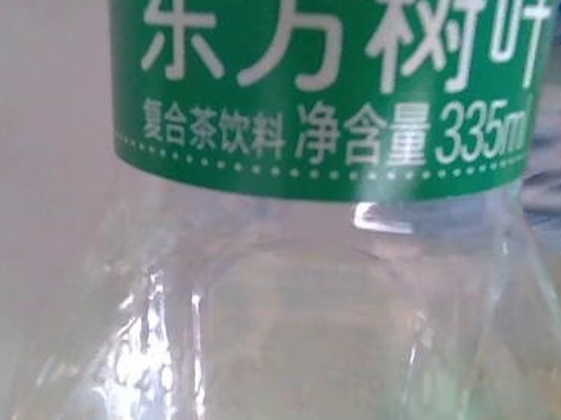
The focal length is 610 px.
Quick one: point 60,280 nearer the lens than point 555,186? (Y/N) N
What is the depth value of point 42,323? 20.6 centimetres
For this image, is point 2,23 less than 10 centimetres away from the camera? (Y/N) N
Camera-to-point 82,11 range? 20.4 centimetres
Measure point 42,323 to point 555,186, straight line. 17.0 centimetres
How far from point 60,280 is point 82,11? 9.1 centimetres
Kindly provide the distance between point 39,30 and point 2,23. 1.2 centimetres
